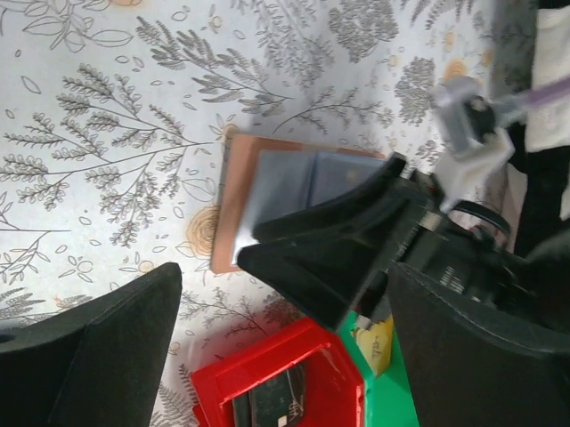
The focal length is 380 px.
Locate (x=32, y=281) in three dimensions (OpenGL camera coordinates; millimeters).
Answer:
(-145, -39, -219)

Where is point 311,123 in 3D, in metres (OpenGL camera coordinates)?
(0.021, 0.070, -0.299)

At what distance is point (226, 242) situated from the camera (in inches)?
11.27

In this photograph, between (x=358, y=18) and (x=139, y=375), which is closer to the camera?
(x=139, y=375)

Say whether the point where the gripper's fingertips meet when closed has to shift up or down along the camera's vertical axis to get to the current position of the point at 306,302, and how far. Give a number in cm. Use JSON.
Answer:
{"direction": "down", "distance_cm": 3.6}

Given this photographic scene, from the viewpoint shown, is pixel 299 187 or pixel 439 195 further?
pixel 299 187

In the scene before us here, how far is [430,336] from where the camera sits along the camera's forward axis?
10.5cm

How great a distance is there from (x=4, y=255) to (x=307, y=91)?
22.0cm

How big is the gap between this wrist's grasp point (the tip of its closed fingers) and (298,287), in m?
0.099

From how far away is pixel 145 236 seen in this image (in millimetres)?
250

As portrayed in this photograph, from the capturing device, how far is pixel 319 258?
0.234 meters

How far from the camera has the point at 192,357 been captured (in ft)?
0.982

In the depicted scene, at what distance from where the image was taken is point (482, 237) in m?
0.234

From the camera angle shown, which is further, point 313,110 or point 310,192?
point 310,192

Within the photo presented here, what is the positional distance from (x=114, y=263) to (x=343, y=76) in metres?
0.218

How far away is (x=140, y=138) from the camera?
230mm

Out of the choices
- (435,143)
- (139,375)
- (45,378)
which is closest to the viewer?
(45,378)

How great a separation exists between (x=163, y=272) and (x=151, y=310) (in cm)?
1.7

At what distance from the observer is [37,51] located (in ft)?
0.626

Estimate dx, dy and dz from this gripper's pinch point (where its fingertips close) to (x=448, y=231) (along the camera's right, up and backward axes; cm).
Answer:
(9.6, 1.0, -7.3)

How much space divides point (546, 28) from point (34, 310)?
47.0 centimetres

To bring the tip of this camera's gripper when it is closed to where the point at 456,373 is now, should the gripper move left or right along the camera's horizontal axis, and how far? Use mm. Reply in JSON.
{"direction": "right", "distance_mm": 40}

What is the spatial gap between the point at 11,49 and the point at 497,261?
28.3 cm

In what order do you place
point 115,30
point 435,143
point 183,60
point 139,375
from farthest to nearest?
1. point 435,143
2. point 183,60
3. point 115,30
4. point 139,375

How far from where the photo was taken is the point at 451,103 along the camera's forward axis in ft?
0.649

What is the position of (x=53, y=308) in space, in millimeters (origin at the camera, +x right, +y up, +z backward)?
(-139, -57, -230)

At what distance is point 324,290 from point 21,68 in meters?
0.201
